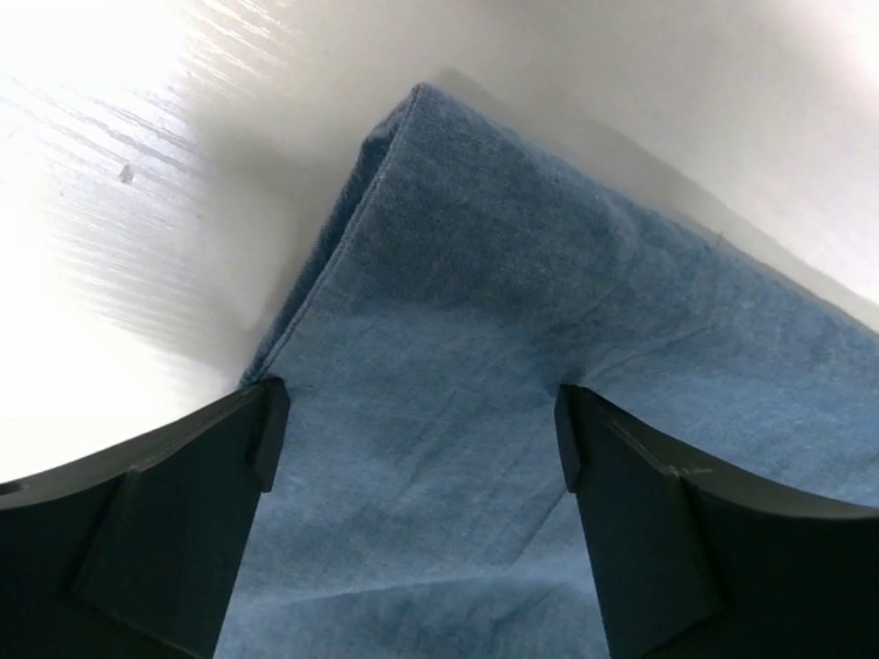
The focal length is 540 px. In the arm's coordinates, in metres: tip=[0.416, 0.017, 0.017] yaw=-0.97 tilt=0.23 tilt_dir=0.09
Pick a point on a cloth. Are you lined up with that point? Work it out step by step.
Cloth: at (477, 278)
Spot straight below the gripper: (417, 394)
Gap right in the image ≈ 0.014 m
Gap up in the image ≈ 0.039 m
Image right, in the arm's axes = (cos(yaw), sin(yaw)) = (cos(-0.97), sin(-0.97)) = (0.565, -0.825)
Image up, in the arm's axes = (-sin(yaw), cos(yaw)) = (0.825, 0.565)
Move = gap right × image right + gap up × image up = 0.014 × (0.565, -0.825) + 0.039 × (0.825, 0.565) = (0.040, 0.010) m
New position = tip + move = (0.416, 0.017) + (0.040, 0.010) = (0.456, 0.027) m
Distance to move = √(0.040² + 0.010²) = 0.041 m
Lined up (within 0.02 m)? 0.041 ≥ 0.02, so no
